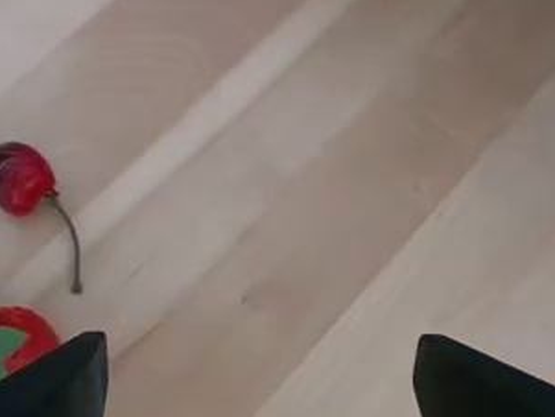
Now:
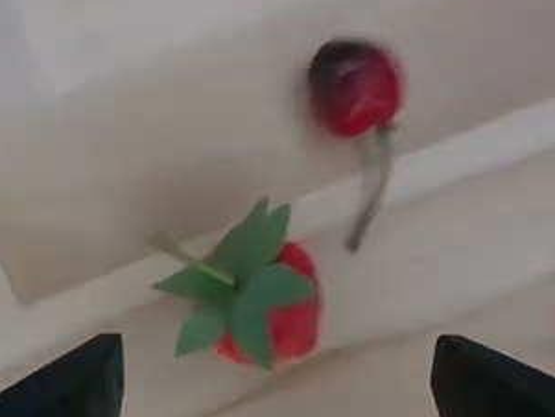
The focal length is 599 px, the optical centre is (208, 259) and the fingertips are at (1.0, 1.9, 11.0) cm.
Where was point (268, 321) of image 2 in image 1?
[4, 370]
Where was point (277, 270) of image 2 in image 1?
out of view
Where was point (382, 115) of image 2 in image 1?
[42, 189]
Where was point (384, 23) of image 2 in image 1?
[25, 122]
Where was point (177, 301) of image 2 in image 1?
out of view
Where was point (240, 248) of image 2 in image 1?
out of view
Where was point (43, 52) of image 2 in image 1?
out of view
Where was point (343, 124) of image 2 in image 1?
[15, 207]
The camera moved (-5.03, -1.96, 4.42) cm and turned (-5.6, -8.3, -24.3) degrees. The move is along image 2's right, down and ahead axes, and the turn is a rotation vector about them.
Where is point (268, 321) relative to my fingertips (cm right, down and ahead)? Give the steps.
Same point in image 1: (4, 370)
Lens distortion: small
Without the rotation = (4, 370) rotated by (5.6, 8.3, 24.3) degrees = (82, 237)
Parallax in x = 82 - 268 = -186 px
Pixels from centre = 82 - 208 = -126 px
Depth = (focal length · move right - pixels from centre · move ahead) / parallax = (599 · (-5.03) - (-126) · 4.42) / (-186) = (-3012.97 - (-556.92)) / (-186) = -2456.05 / (-186) = 13.2 cm
Right of the camera = (x - centre x) · depth / focal length = (268 - 208) · 13.2 / 599 = 1.3 cm
Down from the camera = (y - centre y) · depth / focal length = (321 - 259) · 13.2 / 599 = 1.4 cm
Offset = (right, down, depth) - fingertips = (1.3, 1.4, 13.2) - (1.0, 1.9, 11.0) = (0.3, -0.5, 2.2) cm
Between the fingers? no
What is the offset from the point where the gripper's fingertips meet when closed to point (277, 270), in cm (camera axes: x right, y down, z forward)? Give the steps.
Same point in image 1: out of view, so can't triangulate
Depth ≈ 13.5 cm
Right of the camera = (x - centre x) · depth / focal length = (277 - 208) · 13.5 / 599 = 1.6 cm
Down from the camera = (y - centre y) · depth / focal length = (270 - 259) · 13.5 / 599 = 0.2 cm
Offset = (right, down, depth) - fingertips = (1.6, 0.2, 13.5) - (1.0, 1.9, 11.0) = (0.6, -1.7, 2.5) cm
Between the fingers? no
